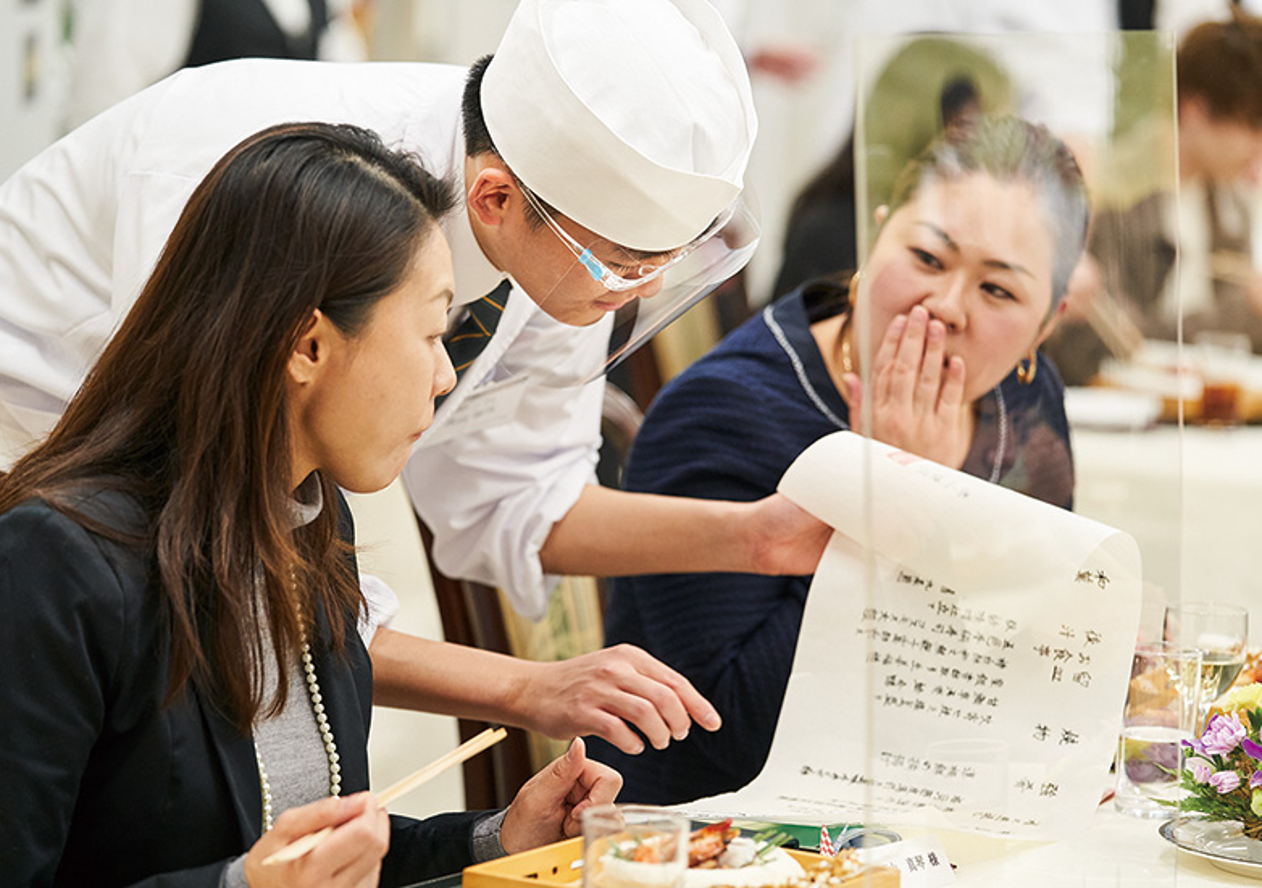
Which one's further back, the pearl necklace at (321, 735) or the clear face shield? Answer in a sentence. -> I think the clear face shield.
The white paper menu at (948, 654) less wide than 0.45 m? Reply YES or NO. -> YES
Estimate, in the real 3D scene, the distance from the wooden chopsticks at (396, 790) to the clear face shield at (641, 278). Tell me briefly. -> About 0.5 m.
